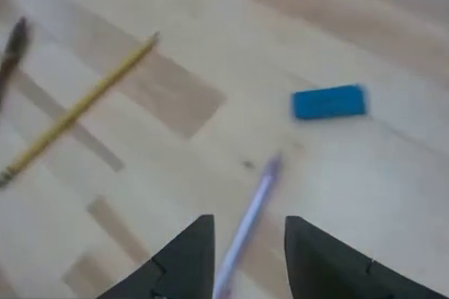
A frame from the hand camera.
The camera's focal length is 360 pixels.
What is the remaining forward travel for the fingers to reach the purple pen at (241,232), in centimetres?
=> 10.3 cm
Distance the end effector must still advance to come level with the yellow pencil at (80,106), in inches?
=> 8.2 in
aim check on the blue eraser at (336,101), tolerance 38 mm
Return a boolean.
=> false
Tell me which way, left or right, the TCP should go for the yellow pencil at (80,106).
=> left
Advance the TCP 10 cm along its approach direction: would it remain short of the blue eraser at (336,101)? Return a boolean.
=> true
